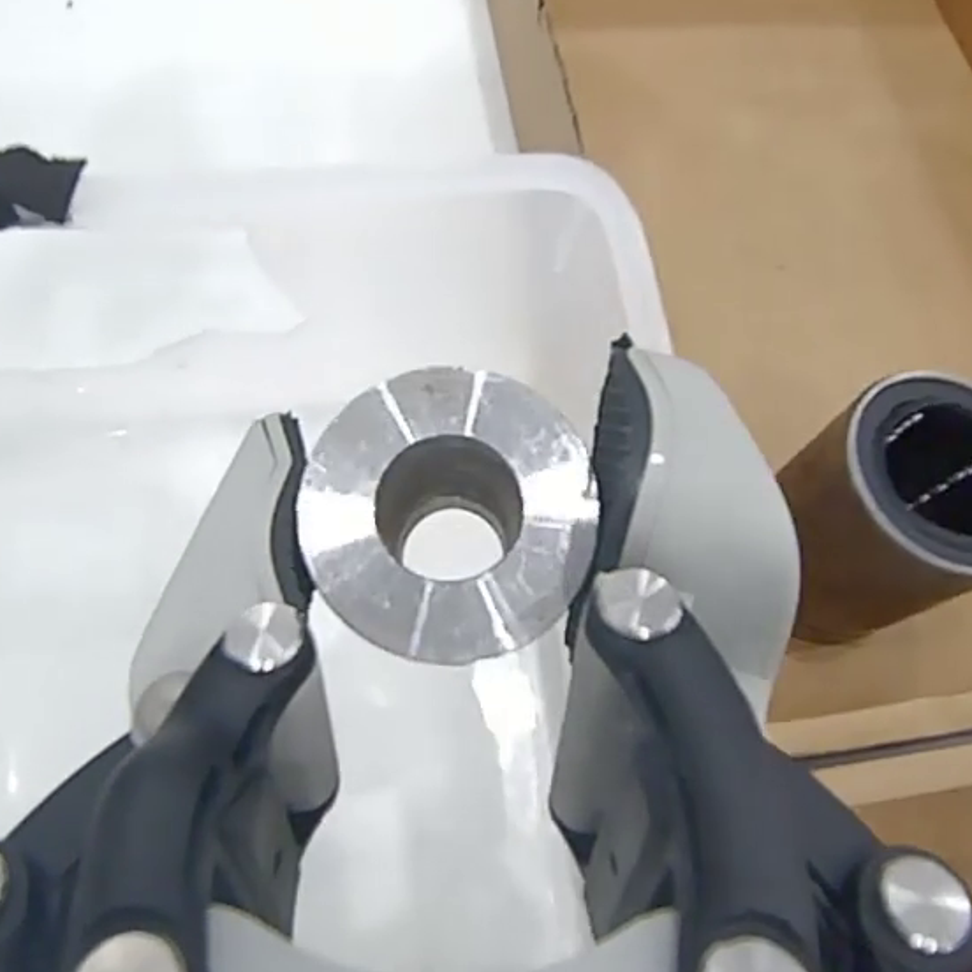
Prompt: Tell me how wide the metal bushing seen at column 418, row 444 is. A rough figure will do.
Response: Close to 0.04 m.

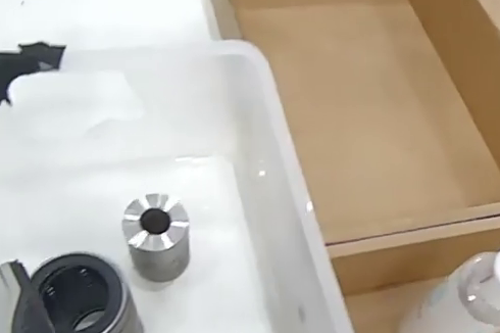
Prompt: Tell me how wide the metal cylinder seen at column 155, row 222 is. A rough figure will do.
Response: Close to 0.04 m.

